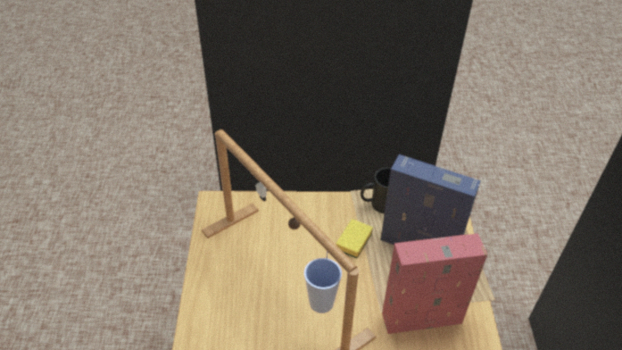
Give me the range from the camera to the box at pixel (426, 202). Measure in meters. 1.42 metres
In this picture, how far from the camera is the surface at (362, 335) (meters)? 1.38 metres
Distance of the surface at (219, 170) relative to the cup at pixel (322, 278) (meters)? 0.99 metres
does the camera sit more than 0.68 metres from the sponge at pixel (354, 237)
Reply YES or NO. YES
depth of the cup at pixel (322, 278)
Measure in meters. 1.25 metres
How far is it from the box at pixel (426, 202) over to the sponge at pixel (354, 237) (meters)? 0.23 metres
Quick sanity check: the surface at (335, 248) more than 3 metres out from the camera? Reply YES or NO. NO
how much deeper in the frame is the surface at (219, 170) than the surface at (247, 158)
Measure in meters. 0.82 metres
